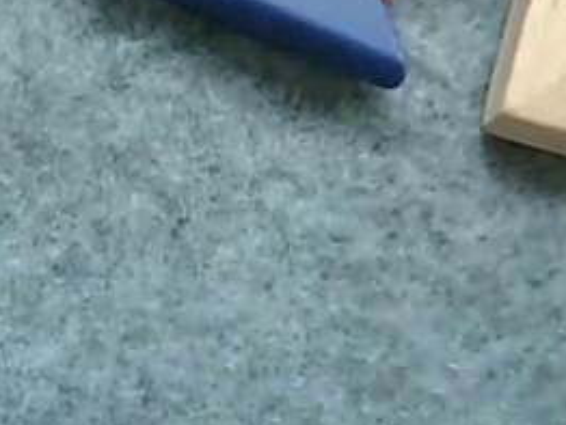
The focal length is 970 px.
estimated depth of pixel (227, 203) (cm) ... 13.7
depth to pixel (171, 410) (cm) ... 13.0
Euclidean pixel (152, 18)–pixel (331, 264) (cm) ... 4.3
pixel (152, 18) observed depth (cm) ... 14.1
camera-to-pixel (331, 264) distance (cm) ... 13.7
